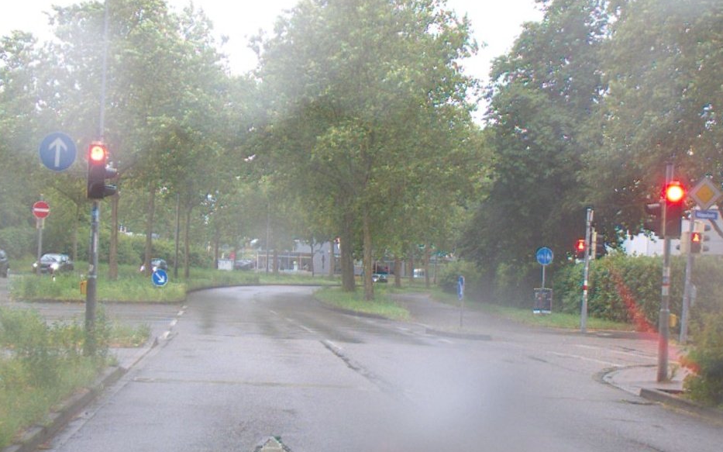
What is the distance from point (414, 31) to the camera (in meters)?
56.7

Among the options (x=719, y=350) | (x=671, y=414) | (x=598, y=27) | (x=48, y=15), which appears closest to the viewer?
(x=671, y=414)

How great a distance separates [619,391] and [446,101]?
38667mm

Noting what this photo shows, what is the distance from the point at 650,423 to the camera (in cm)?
1408

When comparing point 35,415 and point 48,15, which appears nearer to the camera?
point 35,415

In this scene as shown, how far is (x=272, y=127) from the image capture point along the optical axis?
55521 mm

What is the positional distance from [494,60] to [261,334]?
34689 mm

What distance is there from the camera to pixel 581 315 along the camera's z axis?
46667mm

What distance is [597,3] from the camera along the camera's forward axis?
60.3m

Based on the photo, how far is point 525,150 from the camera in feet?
202

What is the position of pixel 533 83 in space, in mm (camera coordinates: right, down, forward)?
(8028, -6316, 58993)

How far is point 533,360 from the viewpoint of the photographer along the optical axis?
24551 millimetres

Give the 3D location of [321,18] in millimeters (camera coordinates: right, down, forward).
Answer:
(-1616, -8079, 51334)

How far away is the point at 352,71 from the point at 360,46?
12.2 feet

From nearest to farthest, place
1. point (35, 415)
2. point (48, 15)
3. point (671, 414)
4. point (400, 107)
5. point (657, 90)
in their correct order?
point (35, 415) → point (671, 414) → point (657, 90) → point (400, 107) → point (48, 15)

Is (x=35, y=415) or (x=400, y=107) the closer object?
(x=35, y=415)

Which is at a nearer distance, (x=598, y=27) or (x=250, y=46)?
(x=250, y=46)

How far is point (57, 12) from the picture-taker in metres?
54.8

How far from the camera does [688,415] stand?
15.0 m

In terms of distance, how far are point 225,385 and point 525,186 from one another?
4098 cm

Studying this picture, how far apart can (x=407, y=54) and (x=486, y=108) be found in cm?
766

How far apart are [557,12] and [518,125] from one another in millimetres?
6773

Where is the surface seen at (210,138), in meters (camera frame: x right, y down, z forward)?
(-6.84, -3.76, 56.60)
